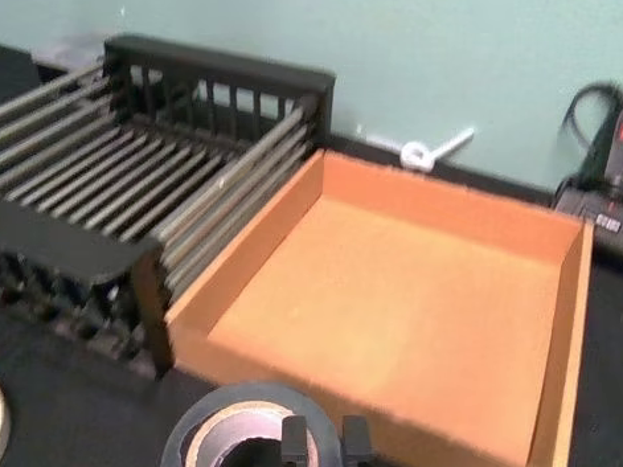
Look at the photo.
depth order the spot at pixel (417,434) vs the spot at pixel (105,86) - farther: The spot at pixel (105,86)
nearer of the spot at pixel (307,12) and the spot at pixel (259,177): The spot at pixel (259,177)
greater camera distance (the spot at pixel (382,263), the spot at pixel (193,118)): The spot at pixel (193,118)
camera depth of the spot at pixel (322,245): 15.2 inches
straight-line distance the spot at pixel (417,434) to the spot at pixel (193,118): 13.6 inches
